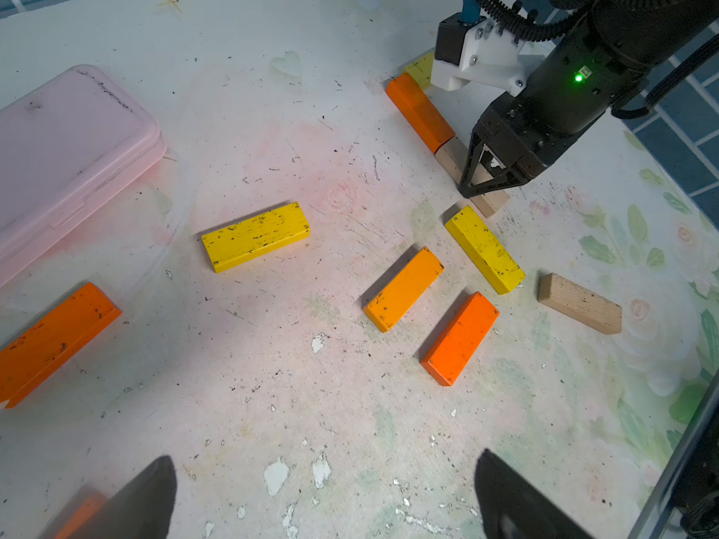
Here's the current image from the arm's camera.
- Determine the displacement, expressed in the gripper frame, that brings the fingertips to the yellow block @ (267, 232). (Unit: m) Format: JSON Use signs: + is left and up and forward.
- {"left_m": 0.051, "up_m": 0.007, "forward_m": 0.191}
- gap between jaw tips and the orange bar @ (40, 351)? (Unit: m) Format: JSON
- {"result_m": 0.227}
